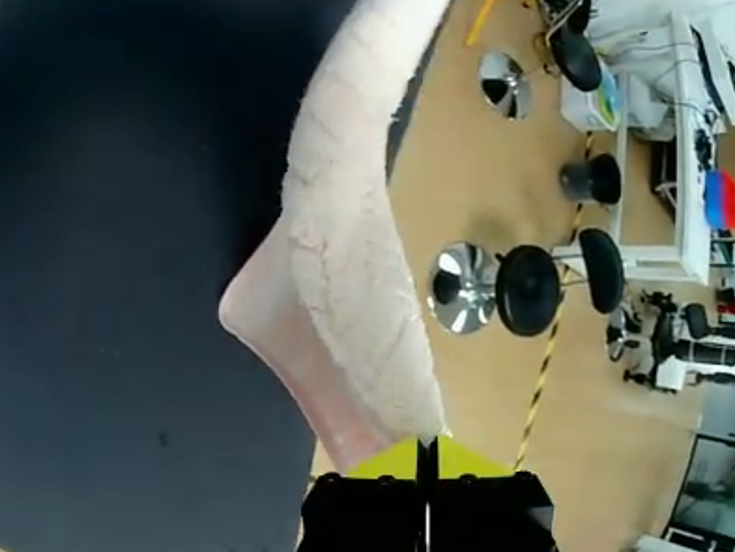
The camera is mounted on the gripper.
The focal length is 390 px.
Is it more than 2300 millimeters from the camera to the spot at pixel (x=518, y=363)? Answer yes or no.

no

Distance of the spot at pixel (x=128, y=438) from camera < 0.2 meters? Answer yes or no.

no

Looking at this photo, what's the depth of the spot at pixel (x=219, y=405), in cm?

43.1 centimeters

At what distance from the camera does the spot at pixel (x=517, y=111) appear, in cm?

161.5 centimeters

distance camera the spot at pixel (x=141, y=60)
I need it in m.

0.376 meters

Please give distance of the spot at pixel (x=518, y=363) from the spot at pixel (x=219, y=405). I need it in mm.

1506 millimeters

